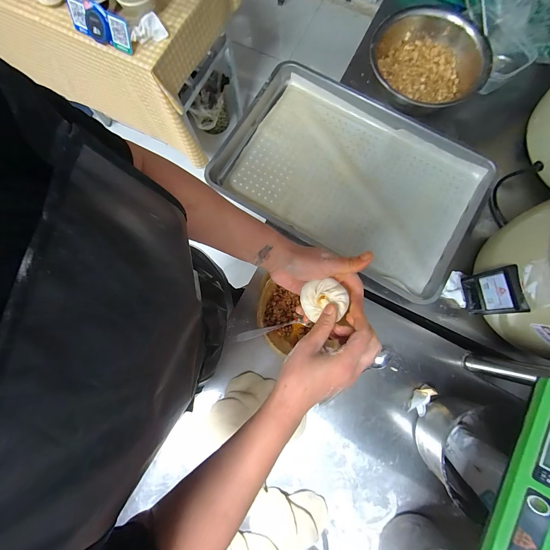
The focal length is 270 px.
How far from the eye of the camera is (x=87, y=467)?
180mm

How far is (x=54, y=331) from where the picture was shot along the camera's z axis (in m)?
0.17

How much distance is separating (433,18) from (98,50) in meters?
0.98

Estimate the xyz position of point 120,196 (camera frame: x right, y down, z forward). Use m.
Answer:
(-0.130, -0.066, 0.229)

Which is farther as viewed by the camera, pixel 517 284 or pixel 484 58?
pixel 484 58

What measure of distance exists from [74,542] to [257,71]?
2.25m

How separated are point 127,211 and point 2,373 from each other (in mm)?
140

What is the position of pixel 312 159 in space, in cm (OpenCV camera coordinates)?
(9.6, -29.2, 69.1)

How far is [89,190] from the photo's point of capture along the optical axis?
8.16 inches

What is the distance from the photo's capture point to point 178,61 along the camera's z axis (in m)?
0.94

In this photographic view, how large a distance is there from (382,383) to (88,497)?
54.4 centimetres

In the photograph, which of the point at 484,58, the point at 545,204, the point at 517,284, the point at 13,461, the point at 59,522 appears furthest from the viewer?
the point at 484,58

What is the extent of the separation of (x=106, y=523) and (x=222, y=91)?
1.63 meters

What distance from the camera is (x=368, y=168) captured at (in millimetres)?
686

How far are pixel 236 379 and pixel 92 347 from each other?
44.5 cm

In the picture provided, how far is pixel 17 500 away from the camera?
0.14 m

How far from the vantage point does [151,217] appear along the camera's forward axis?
0.826ft

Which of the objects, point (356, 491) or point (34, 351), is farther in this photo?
point (356, 491)

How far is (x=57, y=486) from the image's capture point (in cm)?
16.3

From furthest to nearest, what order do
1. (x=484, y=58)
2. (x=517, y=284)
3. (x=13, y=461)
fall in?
(x=484, y=58) > (x=517, y=284) > (x=13, y=461)

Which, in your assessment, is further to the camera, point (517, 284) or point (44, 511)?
point (517, 284)

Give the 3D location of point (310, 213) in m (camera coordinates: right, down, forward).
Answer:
(0.086, -0.149, 0.662)

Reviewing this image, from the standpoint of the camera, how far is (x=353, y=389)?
588 millimetres
